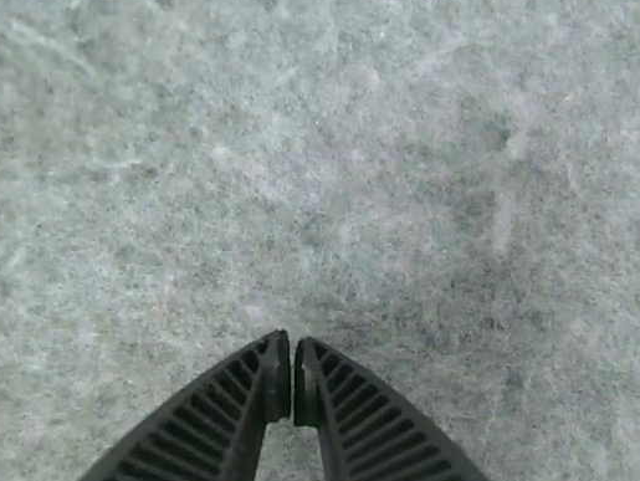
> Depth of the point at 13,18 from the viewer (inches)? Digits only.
6.4
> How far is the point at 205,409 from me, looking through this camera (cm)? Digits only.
10.5
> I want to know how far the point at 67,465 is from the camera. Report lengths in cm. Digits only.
14.2
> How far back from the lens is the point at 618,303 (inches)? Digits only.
7.1
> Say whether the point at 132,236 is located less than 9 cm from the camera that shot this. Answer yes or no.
no
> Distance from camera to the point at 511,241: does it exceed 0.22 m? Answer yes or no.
no
